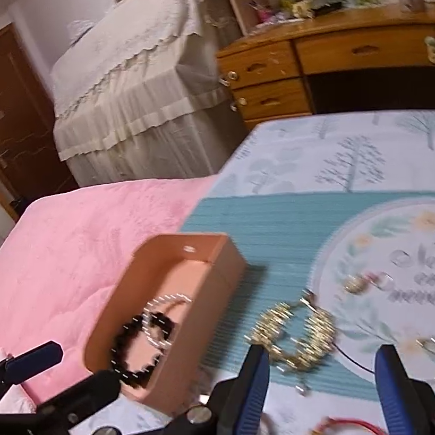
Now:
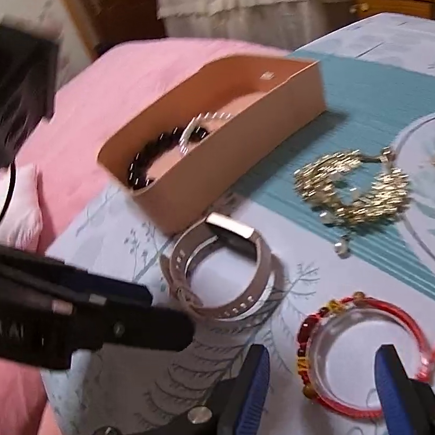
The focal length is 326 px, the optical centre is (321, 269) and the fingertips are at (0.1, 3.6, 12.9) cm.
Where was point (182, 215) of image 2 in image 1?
[177, 397]
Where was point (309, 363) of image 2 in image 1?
out of view
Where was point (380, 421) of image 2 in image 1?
out of view
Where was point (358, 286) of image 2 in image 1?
[324, 412]
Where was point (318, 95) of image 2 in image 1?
[238, 259]
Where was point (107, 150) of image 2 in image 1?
[88, 353]
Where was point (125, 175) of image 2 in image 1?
[111, 370]
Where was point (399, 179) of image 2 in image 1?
[323, 315]
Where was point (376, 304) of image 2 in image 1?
[342, 420]
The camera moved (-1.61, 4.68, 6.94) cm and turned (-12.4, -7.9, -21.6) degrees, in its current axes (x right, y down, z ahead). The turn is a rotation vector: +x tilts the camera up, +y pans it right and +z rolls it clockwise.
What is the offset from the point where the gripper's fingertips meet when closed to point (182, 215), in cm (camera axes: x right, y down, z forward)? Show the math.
Same point in image 1: (177, 397)
Lens distortion: too large to triangulate
Estimated depth ≈ 21.1 cm
Right of the camera ≈ -9.7 cm
Down from the camera ≈ -3.8 cm
Offset = (right, down, depth) − fingertips = (-9.7, -3.8, 21.1) − (0.1, 3.6, 12.9) = (-9.8, -7.4, 8.2) cm
If I closed now, would that point be between the fingertips? no
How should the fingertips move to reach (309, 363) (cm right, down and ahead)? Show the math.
Same point in image 1: out of view, so can't triangulate
Estimated depth ≈ 15.3 cm
Right of the camera = (x − centre x) × depth / focal length = (309 − 321) × 15.3 / 326 = -0.6 cm
Down from the camera = (y − centre y) × depth / focal length = (363 − 269) × 15.3 / 326 = 4.4 cm
Offset = (right, down, depth) − fingertips = (-0.6, 4.4, 15.3) − (0.1, 3.6, 12.9) = (-0.7, 0.8, 2.4) cm
If I closed now, would that point be between the fingertips? no
